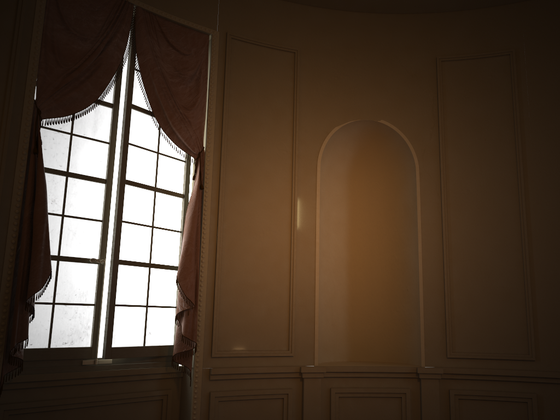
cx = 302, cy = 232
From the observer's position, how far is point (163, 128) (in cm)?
392

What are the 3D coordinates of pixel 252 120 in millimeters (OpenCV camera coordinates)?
(-440, -994, 4310)

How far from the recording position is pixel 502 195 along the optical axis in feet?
14.2

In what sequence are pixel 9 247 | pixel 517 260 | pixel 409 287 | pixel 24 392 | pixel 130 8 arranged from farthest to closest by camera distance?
pixel 409 287 → pixel 517 260 → pixel 130 8 → pixel 24 392 → pixel 9 247

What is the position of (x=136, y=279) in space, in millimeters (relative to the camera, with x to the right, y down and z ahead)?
(-1278, 360, 3734)

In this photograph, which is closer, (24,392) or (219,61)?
(24,392)

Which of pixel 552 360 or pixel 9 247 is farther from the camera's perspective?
pixel 552 360

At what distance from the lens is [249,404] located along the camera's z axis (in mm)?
3907

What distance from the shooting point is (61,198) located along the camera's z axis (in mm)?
3520

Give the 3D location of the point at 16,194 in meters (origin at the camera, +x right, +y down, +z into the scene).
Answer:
(-1.82, -0.24, 3.08)

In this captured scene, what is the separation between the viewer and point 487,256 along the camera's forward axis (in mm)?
4280

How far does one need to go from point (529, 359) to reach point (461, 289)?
0.77 meters

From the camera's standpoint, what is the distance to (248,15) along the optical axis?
4454mm

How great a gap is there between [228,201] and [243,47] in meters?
1.44

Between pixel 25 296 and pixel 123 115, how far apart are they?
156cm

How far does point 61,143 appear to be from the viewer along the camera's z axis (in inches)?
140

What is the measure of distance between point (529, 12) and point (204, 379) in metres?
4.38

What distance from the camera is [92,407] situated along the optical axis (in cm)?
348

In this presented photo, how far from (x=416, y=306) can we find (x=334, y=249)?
0.94 m

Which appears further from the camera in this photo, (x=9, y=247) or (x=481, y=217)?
(x=481, y=217)

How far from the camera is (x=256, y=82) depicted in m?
4.38

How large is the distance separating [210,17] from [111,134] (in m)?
1.41

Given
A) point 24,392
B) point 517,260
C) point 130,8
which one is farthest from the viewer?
point 517,260
